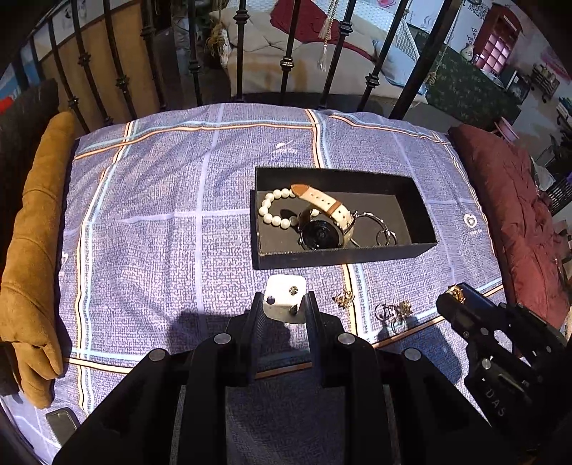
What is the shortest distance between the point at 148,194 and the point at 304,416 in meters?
0.290

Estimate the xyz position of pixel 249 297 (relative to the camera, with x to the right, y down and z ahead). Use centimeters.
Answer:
(-3.4, 5.3, 20.0)

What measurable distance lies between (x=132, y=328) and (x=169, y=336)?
43 mm

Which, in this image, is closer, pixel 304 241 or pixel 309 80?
pixel 304 241

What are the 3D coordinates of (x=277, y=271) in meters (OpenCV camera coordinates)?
(-0.008, 0.030, 0.217)

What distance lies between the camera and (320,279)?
0.219m

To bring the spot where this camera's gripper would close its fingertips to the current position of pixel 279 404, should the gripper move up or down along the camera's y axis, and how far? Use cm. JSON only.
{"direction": "down", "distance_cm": 11.0}

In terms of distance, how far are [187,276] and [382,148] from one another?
0.339 m

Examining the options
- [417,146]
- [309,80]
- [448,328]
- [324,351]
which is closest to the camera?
[324,351]

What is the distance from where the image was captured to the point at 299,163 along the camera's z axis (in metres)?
0.278

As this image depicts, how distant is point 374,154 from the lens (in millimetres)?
307

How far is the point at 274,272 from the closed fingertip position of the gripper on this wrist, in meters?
0.086

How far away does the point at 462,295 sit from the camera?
0.134 m

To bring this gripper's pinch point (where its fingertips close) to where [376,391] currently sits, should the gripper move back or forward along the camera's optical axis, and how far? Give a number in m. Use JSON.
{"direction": "back", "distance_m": 0.084}

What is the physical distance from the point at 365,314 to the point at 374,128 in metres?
0.314

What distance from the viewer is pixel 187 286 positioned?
19.2 centimetres

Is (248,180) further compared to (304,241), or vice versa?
(248,180)

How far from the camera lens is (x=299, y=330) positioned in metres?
0.193

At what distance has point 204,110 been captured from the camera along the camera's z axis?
302 millimetres

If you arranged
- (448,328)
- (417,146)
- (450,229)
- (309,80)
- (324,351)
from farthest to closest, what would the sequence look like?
1. (309,80)
2. (417,146)
3. (450,229)
4. (448,328)
5. (324,351)

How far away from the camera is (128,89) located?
390 millimetres

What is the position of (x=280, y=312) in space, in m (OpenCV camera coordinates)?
(-0.003, 0.042, 0.125)

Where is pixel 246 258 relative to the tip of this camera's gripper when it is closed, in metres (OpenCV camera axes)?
(-0.039, -0.017, 0.085)

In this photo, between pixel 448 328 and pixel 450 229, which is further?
pixel 450 229

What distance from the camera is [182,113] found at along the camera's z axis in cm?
29.0

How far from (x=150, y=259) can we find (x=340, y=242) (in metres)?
0.204

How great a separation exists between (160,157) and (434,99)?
8.153ft
